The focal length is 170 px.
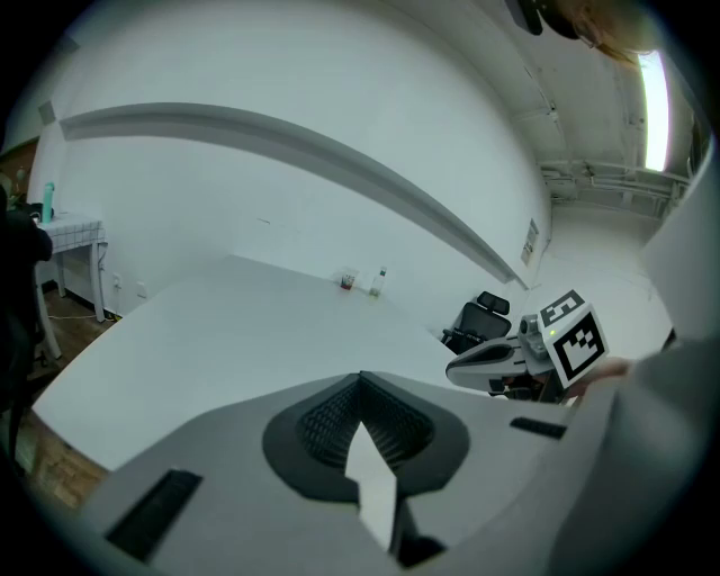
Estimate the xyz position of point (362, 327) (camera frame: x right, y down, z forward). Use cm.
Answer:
(1.0, 13.7, 58.3)

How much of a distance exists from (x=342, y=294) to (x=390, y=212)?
63.1 cm

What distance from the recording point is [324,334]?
453mm

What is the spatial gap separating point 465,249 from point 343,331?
142.7 centimetres

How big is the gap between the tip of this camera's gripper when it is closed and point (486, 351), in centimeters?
19.3

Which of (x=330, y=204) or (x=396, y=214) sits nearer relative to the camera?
(x=330, y=204)

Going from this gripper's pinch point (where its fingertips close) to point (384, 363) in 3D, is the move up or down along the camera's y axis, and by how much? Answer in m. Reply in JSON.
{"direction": "down", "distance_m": 0.143}

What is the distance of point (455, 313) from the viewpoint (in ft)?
5.371

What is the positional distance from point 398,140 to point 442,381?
1168mm

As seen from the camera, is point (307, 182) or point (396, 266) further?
point (396, 266)

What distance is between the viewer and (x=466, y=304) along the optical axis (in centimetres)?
165.4

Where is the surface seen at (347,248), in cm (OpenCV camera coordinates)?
(-7.9, -25.1, 102.7)

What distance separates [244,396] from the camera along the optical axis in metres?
0.195

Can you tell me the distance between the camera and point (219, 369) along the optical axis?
0.213 m

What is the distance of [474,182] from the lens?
3.399ft

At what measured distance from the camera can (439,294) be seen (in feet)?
4.752

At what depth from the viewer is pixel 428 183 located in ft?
3.005

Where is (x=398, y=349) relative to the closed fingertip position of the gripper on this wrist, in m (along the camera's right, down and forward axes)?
(0.117, 0.142, 0.411)

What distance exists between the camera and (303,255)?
0.952 metres

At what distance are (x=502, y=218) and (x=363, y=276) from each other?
1.458 m

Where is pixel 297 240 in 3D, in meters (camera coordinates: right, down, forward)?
(-0.353, -0.276, 0.912)

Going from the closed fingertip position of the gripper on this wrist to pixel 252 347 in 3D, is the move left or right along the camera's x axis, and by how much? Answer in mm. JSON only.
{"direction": "left", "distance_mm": 222}

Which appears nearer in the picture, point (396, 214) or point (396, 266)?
point (396, 214)

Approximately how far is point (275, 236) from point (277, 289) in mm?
415

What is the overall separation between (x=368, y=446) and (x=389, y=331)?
461 mm

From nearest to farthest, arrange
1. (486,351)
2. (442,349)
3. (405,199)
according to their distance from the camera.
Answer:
(486,351) → (442,349) → (405,199)

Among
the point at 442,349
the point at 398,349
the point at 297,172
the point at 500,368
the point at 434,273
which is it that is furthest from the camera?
the point at 434,273
